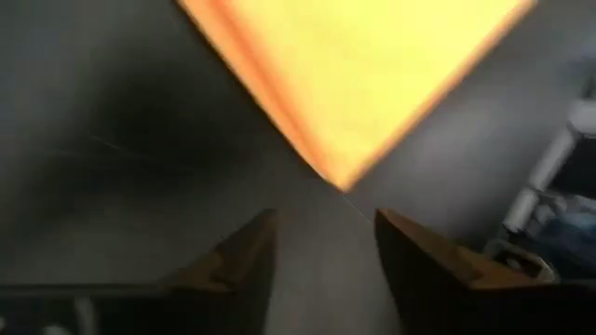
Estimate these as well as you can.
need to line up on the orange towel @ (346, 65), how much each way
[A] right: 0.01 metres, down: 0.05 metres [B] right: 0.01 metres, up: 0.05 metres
B

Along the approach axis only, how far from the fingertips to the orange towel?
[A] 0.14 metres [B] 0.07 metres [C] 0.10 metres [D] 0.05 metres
B

